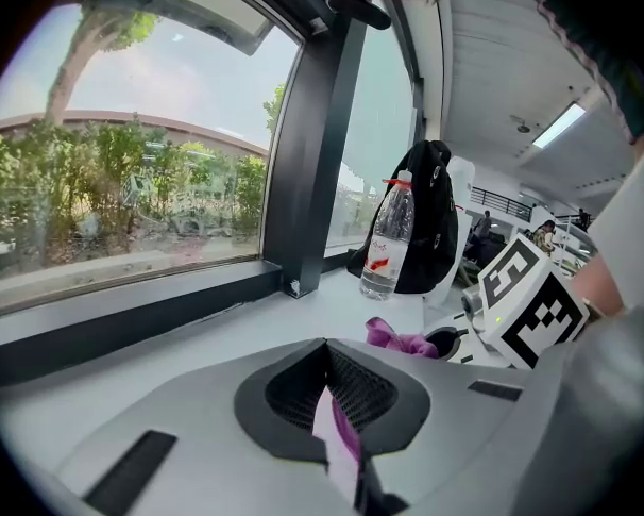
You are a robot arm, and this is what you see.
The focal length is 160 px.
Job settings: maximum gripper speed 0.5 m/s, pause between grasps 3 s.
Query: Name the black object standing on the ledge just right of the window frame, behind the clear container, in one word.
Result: Backpack
Query: Does the bag at <438, 210> sit beyond the 840 mm mark from the camera? (Y/N)
Result: N.
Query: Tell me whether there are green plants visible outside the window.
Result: Yes, there are green plants outside the window.
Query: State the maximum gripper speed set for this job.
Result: 0.5 m/s
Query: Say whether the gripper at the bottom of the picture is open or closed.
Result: The gripper looks closed, with its jaws together around a thin pink and purple item.
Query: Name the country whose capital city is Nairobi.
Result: Nairobi is the capital of Kenya.
